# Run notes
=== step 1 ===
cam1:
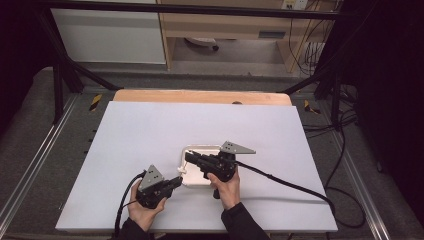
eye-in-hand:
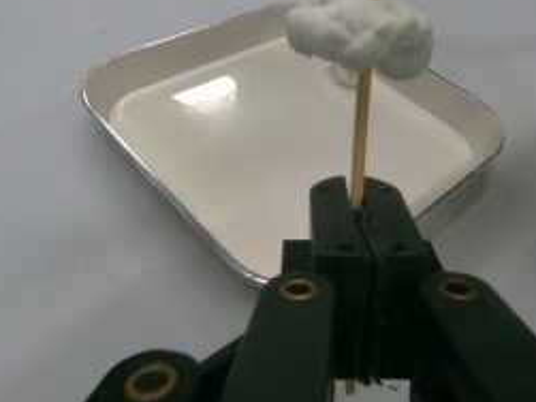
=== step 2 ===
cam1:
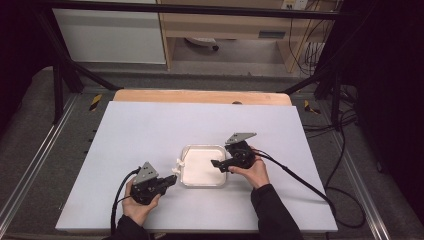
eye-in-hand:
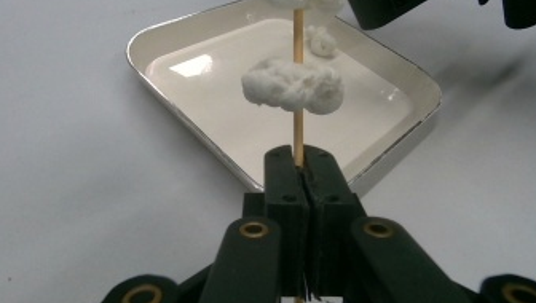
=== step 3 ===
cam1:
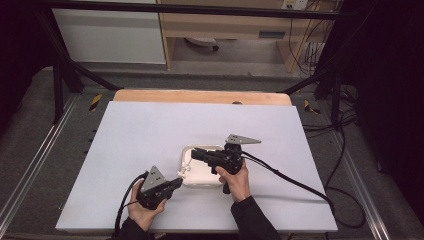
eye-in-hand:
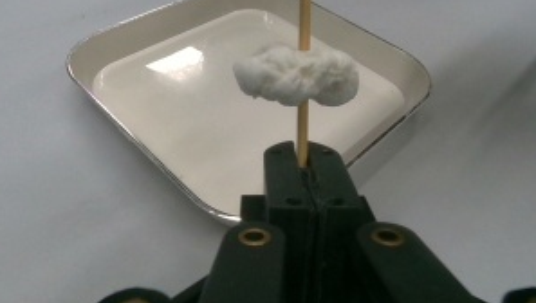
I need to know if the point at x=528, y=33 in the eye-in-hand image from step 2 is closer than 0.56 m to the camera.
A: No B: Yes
B
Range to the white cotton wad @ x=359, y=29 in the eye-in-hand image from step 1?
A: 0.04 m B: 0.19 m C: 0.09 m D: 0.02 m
C
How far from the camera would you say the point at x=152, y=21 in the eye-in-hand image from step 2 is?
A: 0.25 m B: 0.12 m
A
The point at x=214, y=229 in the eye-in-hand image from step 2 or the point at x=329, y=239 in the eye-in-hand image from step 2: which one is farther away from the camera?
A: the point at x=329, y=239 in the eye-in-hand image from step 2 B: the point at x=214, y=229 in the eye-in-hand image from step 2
B
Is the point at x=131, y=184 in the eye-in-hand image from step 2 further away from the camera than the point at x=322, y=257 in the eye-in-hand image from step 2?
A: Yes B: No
A
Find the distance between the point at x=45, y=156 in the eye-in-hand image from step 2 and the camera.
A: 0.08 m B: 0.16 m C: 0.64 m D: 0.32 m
B
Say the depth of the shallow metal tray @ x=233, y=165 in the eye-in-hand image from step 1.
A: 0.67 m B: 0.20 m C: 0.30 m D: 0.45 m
B
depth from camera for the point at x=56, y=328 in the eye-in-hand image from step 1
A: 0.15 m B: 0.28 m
A
